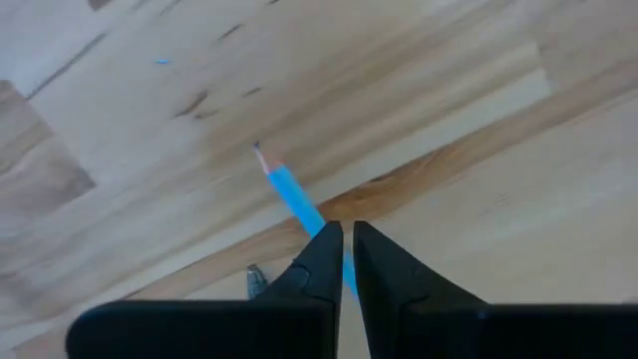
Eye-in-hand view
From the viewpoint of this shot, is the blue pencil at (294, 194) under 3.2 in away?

no

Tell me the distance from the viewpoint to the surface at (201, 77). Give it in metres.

Close to 0.100 m.

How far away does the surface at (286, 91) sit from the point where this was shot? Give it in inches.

The surface at (286, 91) sits about 4.0 in away.

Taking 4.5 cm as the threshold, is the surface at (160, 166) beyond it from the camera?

yes

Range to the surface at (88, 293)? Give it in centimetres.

The surface at (88, 293) sits about 13.5 cm away.

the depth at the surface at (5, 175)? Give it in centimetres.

The camera is 11.5 cm from the surface at (5, 175).

